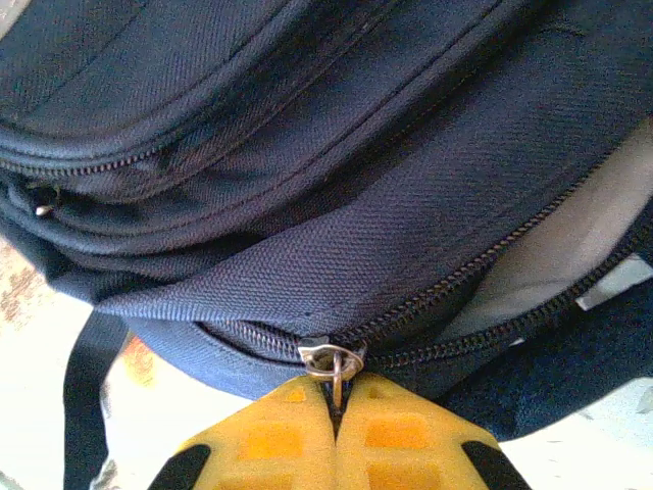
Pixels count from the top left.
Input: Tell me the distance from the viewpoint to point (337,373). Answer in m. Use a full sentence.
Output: From where the picture was taken, point (337,373) is about 0.087 m away.
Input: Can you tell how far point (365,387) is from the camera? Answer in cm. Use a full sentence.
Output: From the viewpoint of this photo, point (365,387) is 8.3 cm away.
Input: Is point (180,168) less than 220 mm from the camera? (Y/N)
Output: Y
